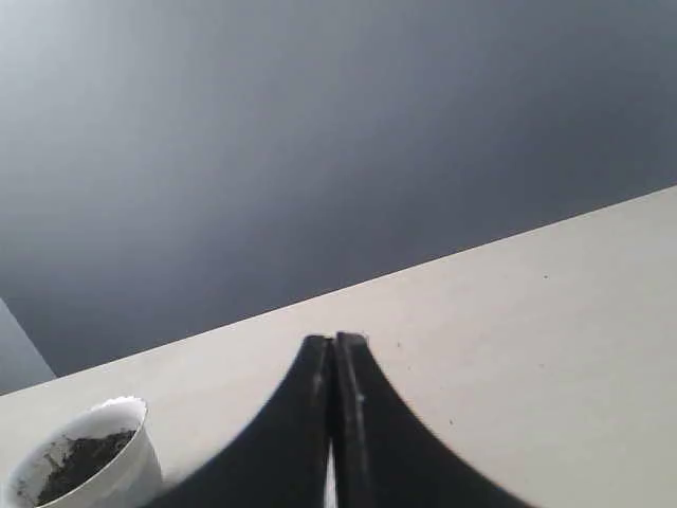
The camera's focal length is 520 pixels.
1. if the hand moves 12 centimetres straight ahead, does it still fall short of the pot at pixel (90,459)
Yes
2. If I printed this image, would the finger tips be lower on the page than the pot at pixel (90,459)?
No
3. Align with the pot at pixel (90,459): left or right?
left
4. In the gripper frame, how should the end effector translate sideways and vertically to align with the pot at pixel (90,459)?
21.4 centimetres to the left, then 27.7 centimetres down
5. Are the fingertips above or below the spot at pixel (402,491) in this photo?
Above
